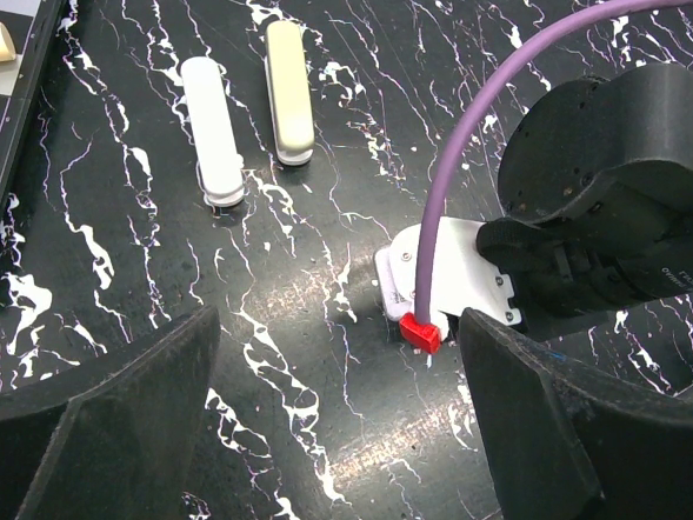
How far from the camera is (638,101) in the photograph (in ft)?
0.47

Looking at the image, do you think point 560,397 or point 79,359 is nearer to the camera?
point 560,397

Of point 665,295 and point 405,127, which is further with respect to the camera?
point 405,127

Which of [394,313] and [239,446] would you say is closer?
[394,313]

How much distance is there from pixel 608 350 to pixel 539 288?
0.626ft

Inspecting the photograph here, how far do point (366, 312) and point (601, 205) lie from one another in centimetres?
22.6

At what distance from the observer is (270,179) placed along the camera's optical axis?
0.38 m

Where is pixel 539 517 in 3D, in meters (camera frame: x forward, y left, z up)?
(0.091, -0.039, -0.052)

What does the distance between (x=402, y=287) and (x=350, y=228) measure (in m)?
0.15

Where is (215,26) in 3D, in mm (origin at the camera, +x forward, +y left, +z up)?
(406, 116, 207)

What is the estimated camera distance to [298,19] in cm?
42.1

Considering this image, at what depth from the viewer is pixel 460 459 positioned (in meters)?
0.35

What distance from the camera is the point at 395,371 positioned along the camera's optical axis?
14.08 inches

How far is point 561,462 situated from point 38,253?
14.58 inches

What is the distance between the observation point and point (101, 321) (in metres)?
0.33

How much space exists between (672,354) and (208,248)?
405mm

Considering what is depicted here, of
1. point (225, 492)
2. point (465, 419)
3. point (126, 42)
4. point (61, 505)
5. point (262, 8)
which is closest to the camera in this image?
point (61, 505)

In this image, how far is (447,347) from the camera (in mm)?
369

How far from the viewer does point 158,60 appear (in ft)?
1.28

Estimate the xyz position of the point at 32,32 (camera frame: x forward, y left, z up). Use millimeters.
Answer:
(355, 245, 178)

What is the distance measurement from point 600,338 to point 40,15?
20.82 inches

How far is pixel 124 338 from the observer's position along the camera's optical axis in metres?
0.33

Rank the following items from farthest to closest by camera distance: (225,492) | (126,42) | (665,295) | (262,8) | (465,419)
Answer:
(262,8), (126,42), (465,419), (225,492), (665,295)
